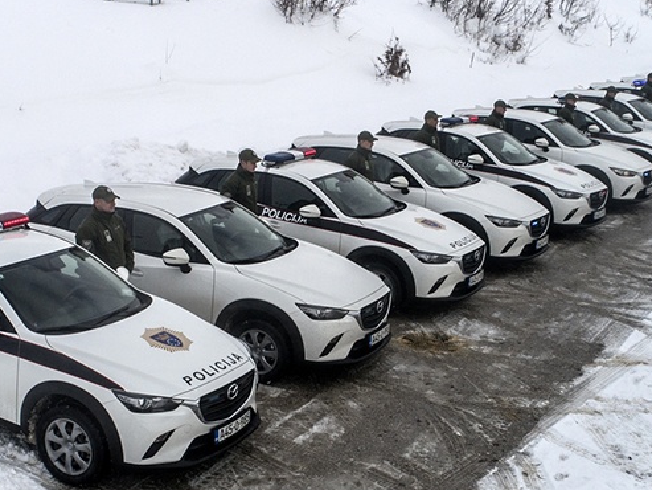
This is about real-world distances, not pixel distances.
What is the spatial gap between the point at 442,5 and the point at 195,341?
24779 millimetres

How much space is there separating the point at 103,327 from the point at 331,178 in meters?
4.47

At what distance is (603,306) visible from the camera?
10.1 meters

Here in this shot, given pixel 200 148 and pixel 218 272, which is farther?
pixel 200 148

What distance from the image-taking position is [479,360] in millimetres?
8397

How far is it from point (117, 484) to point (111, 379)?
0.83 metres

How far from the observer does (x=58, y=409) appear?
5678 millimetres

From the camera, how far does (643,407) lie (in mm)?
7478

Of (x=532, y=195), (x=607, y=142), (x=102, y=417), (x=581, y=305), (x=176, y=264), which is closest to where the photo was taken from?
(x=102, y=417)

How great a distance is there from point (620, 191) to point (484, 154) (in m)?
2.95

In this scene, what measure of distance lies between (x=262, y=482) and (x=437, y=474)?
4.32 ft

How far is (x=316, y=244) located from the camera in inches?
380

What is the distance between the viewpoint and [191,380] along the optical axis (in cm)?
577

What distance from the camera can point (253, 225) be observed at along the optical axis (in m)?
8.54

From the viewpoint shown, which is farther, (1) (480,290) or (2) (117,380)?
(1) (480,290)

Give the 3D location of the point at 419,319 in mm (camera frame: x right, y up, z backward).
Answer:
(1060, -845, -9426)

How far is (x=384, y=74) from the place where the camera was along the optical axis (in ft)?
70.8

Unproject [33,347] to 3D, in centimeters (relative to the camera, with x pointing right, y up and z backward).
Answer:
(-208, -73, -579)

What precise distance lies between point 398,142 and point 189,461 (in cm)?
722

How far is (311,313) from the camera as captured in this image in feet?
24.3

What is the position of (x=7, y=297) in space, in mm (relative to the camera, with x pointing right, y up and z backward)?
(-2373, -390, -6048)

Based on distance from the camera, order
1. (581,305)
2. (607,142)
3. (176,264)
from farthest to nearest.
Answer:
(607,142) > (581,305) > (176,264)

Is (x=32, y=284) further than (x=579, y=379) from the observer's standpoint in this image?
No
